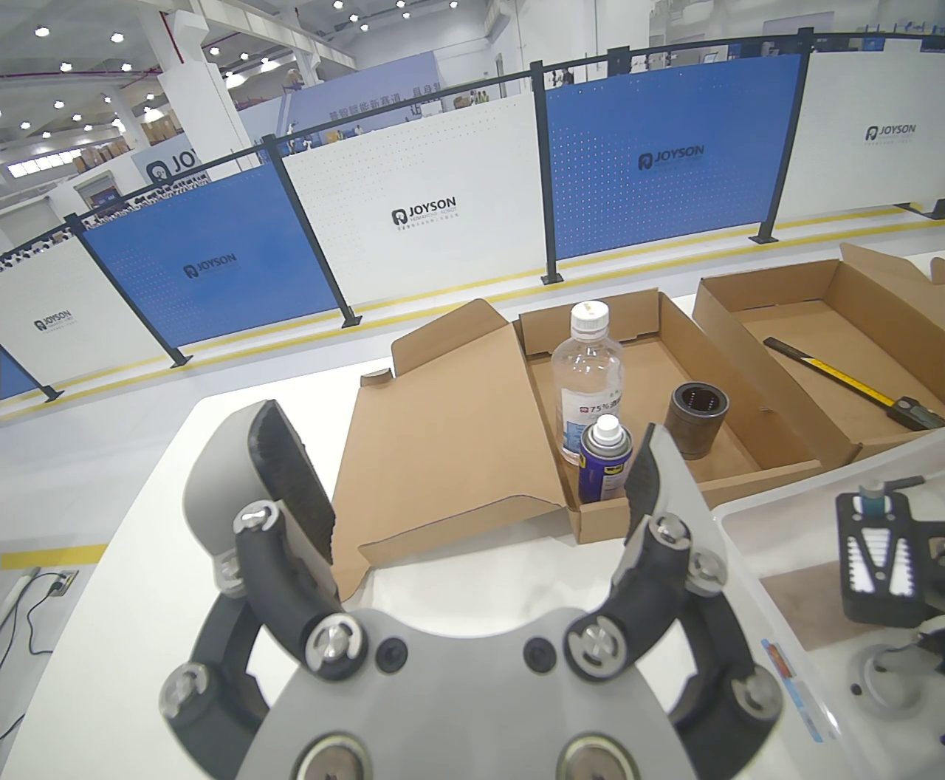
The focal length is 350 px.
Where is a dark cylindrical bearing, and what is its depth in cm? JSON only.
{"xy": [697, 405], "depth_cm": 35.8}
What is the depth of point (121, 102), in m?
2.060
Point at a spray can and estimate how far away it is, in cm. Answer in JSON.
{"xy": [605, 442], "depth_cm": 29.3}
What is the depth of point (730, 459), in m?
0.365
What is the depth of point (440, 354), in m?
0.550
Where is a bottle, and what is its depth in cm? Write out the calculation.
Position in the image: (588, 361)
Opposite edges: (556, 384), (622, 380)
Size in the image = √((622 − 556)² + (384 − 380)²) = 66 px
Physical size ≈ 5.9 cm
Depth = focal length × physical size / size in the image = 350 × 5.9 / 66 = 31.3 cm
